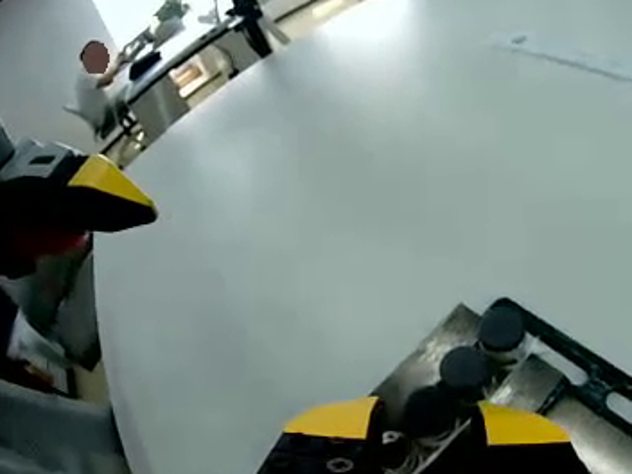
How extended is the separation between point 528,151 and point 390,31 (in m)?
0.399

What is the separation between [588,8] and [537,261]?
47.9 centimetres

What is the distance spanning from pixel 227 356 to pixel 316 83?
389 mm

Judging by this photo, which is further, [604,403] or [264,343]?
[264,343]

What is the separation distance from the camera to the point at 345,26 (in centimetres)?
65.9

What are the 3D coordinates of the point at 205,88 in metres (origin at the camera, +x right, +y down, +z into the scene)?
(-1.150, -1.400, 3.454)

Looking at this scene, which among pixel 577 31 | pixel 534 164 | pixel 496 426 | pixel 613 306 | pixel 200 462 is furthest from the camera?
pixel 577 31

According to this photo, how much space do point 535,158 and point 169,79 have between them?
2.459 m

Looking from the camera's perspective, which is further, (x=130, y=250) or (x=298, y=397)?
(x=130, y=250)

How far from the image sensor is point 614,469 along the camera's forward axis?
98mm

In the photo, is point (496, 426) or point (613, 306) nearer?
point (496, 426)

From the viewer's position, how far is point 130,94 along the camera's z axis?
0.686m

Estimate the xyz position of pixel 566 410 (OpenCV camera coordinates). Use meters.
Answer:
(0.100, 0.076, 0.123)

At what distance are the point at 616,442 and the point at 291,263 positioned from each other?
9.79 inches

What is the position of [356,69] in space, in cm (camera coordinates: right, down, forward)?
(4.7, -23.1, 49.2)

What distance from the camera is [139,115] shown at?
2.235 meters

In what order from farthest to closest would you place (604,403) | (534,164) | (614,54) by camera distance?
1. (614,54)
2. (534,164)
3. (604,403)

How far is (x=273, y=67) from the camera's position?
647 mm

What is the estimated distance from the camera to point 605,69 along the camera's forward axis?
285mm

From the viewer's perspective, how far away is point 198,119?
63.3 cm

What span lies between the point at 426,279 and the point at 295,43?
62.5 cm

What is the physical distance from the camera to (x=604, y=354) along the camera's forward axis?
15.1 centimetres

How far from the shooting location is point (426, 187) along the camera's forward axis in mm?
288
